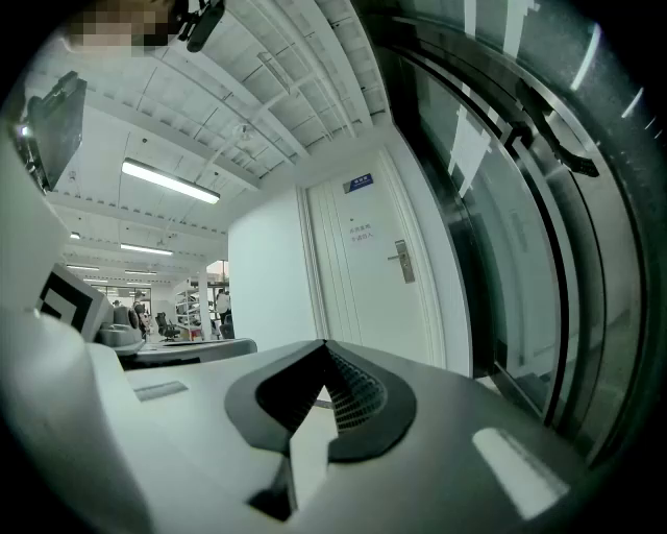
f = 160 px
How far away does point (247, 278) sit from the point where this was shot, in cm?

Maybe 195.8 cm.

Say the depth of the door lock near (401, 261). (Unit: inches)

Roughly 46.3 in from the viewpoint.

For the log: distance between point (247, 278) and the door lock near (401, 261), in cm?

It's about 186.7 cm.

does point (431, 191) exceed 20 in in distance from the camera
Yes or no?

Yes.

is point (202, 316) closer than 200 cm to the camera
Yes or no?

No.

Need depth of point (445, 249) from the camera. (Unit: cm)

100.5 cm.

